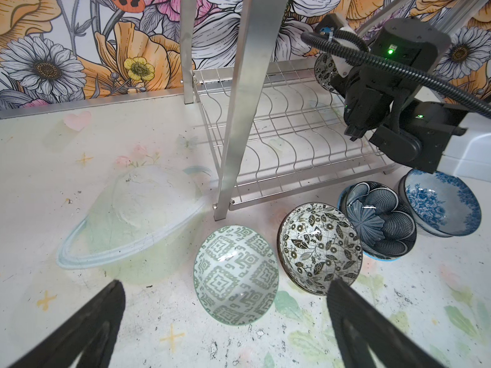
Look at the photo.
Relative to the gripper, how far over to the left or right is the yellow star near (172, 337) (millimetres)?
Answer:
I'd say 76 millimetres left.
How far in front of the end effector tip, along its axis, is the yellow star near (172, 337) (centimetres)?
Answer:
10.8 centimetres forward.
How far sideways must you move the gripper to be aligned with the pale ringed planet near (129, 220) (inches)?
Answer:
6.4 inches left.
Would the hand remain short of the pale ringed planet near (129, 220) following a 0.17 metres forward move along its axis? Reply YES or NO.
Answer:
YES
